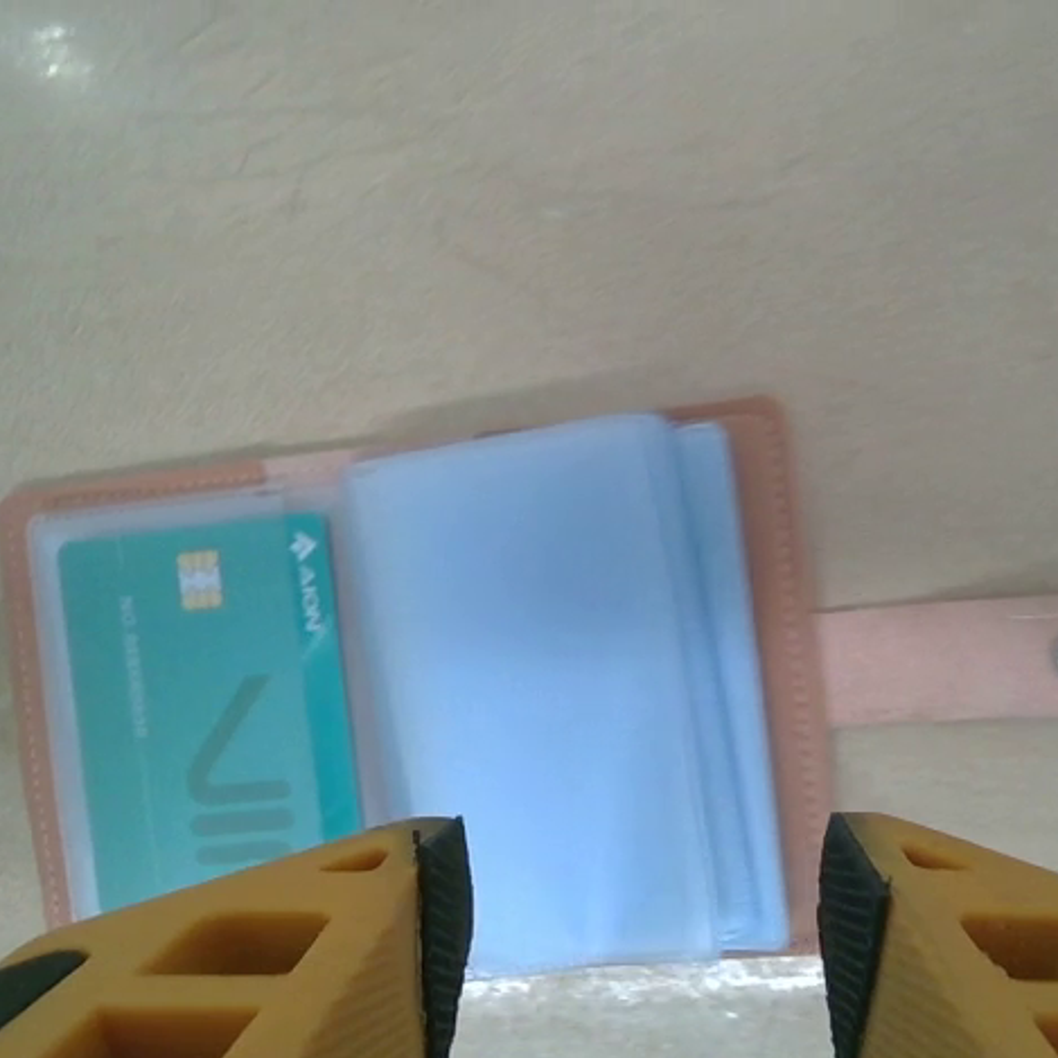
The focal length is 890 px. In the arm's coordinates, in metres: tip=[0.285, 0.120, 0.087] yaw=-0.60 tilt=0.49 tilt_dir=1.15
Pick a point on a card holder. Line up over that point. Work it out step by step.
Card holder: at (779, 675)
Spot straight below the gripper: (682, 727)
Gap right in the image: about 0.017 m
Gap up in the image: about 0.008 m
Image right, in the arm's axes = (cos(yaw), sin(yaw)) = (cos(-0.60), sin(-0.60)) = (0.825, -0.565)
Image up, in the arm's axes = (-sin(yaw), cos(yaw)) = (0.565, 0.825)
Move = gap right * image right + gap up * image up = 0.017 * (0.825, -0.565) + 0.008 * (0.565, 0.825) = (0.019, -0.003) m
Goal = tip + move = (0.285, 0.120) + (0.019, -0.003) = (0.304, 0.117) m
Distance to move = sqrt(0.019^2 + (-0.003)^2) = 0.019 m
Lined up before the move (within 0.02 m)? 0.019 < 0.02, so yes
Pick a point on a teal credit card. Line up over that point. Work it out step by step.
Teal credit card: at (195, 700)
Spot straight below the gripper: (682, 727)
Gap right in the image: about -0.094 m
Gap up in the image: about 0.002 m
Image right, in the arm's axes = (cos(yaw), sin(yaw)) = (cos(-0.60), sin(-0.60)) = (0.825, -0.565)
Image up, in the arm's axes = (-sin(yaw), cos(yaw)) = (0.565, 0.825)
Move = gap right * image right + gap up * image up = -0.094 * (0.825, -0.565) + 0.002 * (0.565, 0.825) = (-0.076, 0.055) m
Goal = tip + move = (0.285, 0.120) + (-0.076, 0.055) = (0.209, 0.175) m
Distance to move = sqrt((-0.076)^2 + 0.055^2) = 0.094 m
Lined up before the move (within 0.02 m)? 0.094 >= 0.02, so no
